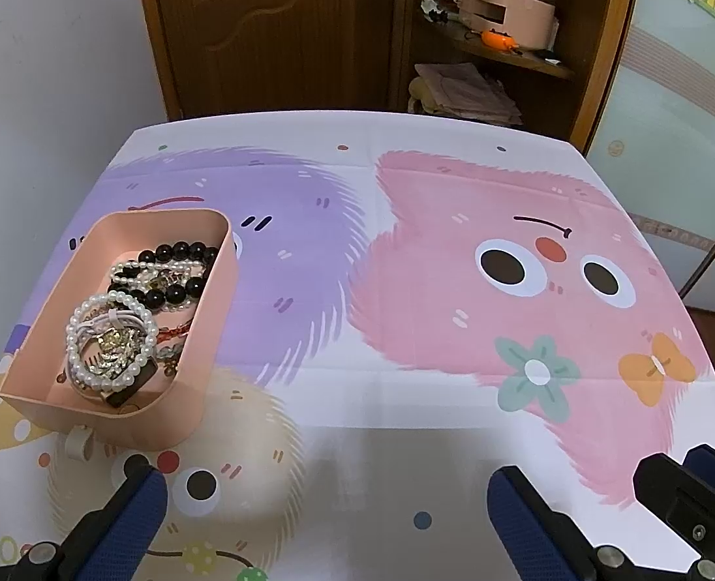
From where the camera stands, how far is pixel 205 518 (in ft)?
0.610

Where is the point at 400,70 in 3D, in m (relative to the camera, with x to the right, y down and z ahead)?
(0.170, -0.824, 1.328)

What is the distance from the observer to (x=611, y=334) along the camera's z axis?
11.76 inches

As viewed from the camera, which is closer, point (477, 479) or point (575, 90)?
point (477, 479)

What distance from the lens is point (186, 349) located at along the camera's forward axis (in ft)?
0.675

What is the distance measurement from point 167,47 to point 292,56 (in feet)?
1.557

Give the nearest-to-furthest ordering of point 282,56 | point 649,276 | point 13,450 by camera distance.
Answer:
point 13,450 < point 649,276 < point 282,56

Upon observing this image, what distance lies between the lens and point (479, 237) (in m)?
0.361

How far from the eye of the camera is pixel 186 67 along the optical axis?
4.160ft

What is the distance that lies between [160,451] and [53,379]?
113 millimetres

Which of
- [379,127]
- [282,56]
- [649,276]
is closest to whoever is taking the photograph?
[649,276]

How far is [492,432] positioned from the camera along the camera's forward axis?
23.4 cm

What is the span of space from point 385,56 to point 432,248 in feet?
4.132

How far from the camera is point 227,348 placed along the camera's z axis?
263 mm

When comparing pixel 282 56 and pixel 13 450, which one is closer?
pixel 13 450

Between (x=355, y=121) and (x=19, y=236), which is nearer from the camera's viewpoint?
(x=355, y=121)

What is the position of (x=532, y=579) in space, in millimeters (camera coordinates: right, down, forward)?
(44, 66, 71)

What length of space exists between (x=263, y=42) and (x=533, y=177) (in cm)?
121.3

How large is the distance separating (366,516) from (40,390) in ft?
0.790

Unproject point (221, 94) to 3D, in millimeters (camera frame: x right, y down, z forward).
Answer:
(-502, -789, 1377)

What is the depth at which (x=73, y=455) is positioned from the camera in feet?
0.571

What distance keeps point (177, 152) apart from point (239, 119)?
0.350 ft

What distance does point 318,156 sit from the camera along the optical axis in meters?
0.440
